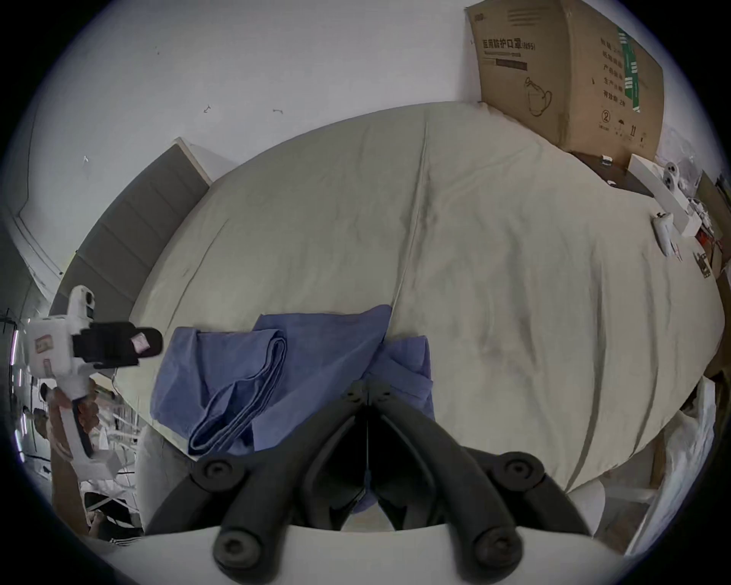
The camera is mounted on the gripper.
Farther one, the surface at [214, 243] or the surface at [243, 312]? the surface at [214, 243]
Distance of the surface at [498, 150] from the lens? 33.8 centimetres
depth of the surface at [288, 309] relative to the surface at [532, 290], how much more 7.4 centimetres
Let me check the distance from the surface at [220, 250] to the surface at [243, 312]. 22.6 centimetres
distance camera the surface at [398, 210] 30.1 centimetres
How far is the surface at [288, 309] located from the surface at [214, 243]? 36.2 centimetres
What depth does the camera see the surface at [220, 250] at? 40.7 centimetres
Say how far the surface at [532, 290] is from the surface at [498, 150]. 35.5 centimetres
